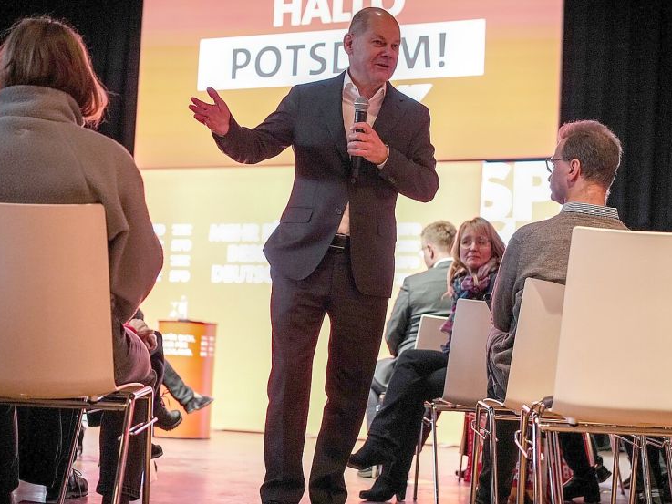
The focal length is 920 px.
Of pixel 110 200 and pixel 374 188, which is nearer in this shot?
pixel 110 200

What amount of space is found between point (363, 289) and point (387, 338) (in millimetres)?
2128

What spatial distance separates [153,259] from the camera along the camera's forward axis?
208 cm

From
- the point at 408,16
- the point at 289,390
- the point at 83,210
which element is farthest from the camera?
the point at 408,16

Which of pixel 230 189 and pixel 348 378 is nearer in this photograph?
pixel 348 378

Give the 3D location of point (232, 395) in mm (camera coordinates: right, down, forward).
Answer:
(-847, 1178, 7571)

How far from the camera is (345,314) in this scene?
2.83m

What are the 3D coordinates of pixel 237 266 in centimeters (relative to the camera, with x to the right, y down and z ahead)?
(-80, 12, 752)

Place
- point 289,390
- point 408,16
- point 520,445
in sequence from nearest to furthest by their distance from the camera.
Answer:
point 520,445, point 289,390, point 408,16

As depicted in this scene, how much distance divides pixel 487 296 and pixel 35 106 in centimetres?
224

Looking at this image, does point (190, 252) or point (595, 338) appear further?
point (190, 252)

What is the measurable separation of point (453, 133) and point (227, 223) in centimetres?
203

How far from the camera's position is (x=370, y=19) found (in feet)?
9.45

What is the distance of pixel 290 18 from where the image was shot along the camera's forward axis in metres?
7.31

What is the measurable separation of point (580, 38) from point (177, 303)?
3.85 meters

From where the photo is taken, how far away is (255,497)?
355 centimetres

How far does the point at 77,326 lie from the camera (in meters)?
1.90

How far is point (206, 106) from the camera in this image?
2.65 meters

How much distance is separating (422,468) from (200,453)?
4.43 feet

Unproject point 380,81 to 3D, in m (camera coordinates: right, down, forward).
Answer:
(0.14, -0.55, 2.94)

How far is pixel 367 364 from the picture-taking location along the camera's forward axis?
113 inches

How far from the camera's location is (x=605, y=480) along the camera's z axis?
509cm

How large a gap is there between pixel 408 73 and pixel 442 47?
32 centimetres
